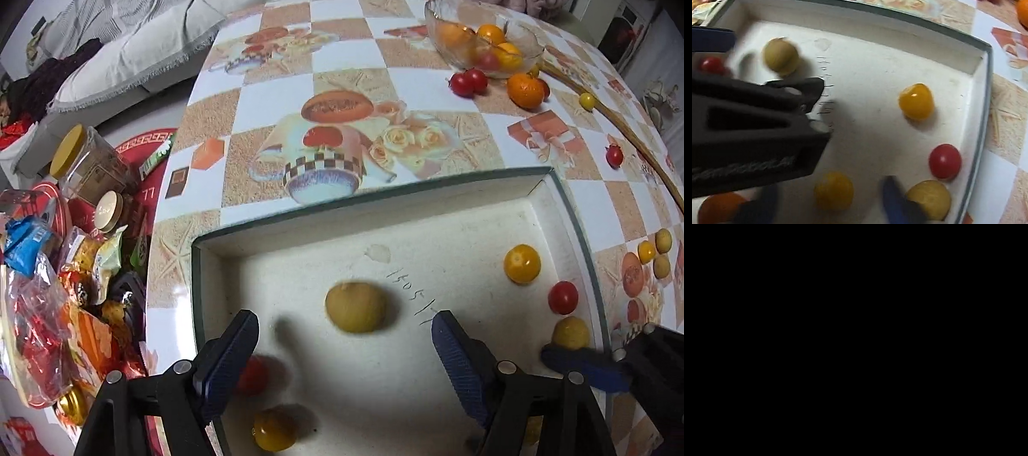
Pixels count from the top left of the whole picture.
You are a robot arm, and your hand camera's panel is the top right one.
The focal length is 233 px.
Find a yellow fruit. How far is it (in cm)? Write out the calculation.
Pixel: (834, 191)
Opposite edges: (814, 196), (854, 188)
Size in the image = sqrt((854 - 814)^2 + (196 - 188)^2) = 41 px
True size: about 2.3 cm
Depth = focal length * true size / size in the image = 233 * 2.3 / 41 = 13.1 cm
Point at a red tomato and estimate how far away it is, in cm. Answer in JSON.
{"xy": [945, 161], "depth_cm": 11.5}
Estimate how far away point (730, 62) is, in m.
0.182
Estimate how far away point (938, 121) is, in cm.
13.9
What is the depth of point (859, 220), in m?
0.127
